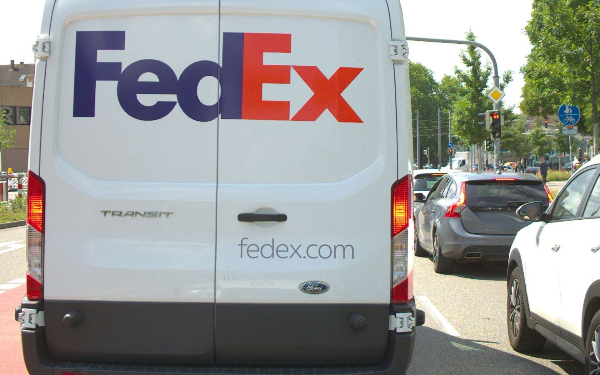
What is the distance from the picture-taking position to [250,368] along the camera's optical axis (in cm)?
508

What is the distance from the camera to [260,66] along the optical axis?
17.0ft

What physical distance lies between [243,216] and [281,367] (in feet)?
2.42

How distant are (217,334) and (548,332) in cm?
383

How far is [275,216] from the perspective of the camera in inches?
202

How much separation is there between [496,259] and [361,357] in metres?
9.68

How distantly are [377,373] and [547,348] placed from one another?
394 cm

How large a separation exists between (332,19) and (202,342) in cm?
167

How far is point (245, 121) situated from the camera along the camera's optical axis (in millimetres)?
5186

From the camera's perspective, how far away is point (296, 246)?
5.16m

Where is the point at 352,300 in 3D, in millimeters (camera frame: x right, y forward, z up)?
(265, 5152, -560)

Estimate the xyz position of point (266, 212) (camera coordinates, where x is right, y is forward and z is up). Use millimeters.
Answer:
(-149, 5126, -137)

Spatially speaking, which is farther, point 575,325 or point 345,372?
point 575,325

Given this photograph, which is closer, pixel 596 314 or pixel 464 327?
pixel 596 314

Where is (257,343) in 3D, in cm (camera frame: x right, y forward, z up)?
(-19, 509, -75)

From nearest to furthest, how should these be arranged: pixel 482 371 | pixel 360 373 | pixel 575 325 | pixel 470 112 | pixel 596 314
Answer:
1. pixel 360 373
2. pixel 596 314
3. pixel 575 325
4. pixel 482 371
5. pixel 470 112

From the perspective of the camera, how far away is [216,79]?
17.1 feet

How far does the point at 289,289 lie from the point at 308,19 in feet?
4.28

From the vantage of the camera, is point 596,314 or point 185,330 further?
point 596,314

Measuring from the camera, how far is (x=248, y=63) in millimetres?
5193

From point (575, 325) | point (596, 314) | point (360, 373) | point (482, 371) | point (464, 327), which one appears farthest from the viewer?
point (464, 327)

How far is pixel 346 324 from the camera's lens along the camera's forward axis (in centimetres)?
512

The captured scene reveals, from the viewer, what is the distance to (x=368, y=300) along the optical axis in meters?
5.17
